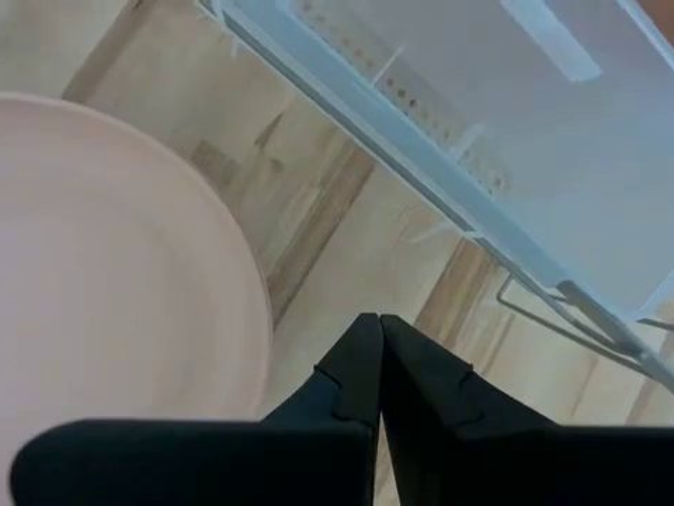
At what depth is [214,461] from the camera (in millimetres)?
35

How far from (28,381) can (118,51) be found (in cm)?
16.6

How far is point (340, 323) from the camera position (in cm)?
25.7

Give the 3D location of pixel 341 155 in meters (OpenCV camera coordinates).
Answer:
(0.003, -0.055, 0.257)

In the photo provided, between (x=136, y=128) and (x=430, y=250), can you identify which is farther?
(x=430, y=250)

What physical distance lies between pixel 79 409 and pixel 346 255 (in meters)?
0.156

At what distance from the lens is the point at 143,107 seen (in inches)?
8.98

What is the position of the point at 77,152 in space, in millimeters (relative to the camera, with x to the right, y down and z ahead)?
(-125, -48, 217)

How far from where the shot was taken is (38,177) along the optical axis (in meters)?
0.214

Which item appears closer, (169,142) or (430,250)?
(169,142)

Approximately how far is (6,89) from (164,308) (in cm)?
12.6

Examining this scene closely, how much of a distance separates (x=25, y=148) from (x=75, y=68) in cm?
4.5

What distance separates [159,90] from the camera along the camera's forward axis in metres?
0.230

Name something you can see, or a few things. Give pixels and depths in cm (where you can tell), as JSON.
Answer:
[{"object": "white tray", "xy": [556, 127]}, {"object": "uppermost pale pink plate", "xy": [37, 266], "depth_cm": 21.4}]

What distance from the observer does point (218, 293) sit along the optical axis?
0.781 feet

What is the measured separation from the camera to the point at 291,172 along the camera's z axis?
249 millimetres

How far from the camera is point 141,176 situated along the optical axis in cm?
22.6
